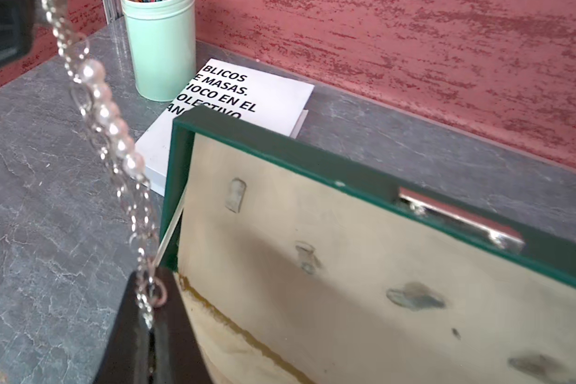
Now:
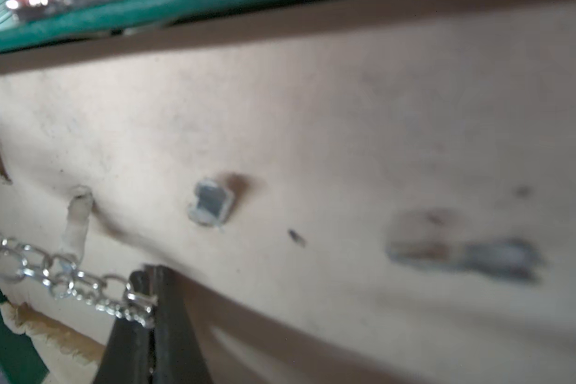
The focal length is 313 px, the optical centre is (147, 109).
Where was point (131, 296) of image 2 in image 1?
moved
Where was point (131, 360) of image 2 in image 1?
on the gripper
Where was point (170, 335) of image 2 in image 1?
on the gripper
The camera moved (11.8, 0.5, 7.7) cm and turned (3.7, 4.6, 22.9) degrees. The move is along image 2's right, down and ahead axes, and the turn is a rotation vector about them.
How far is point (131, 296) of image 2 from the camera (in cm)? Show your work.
Same point in image 1: it moved, so can't triangulate
Estimated depth: about 8.0 cm
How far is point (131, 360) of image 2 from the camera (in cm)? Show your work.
Same point in image 1: it moves with the camera, so can't triangulate
Estimated depth: about 6.3 cm
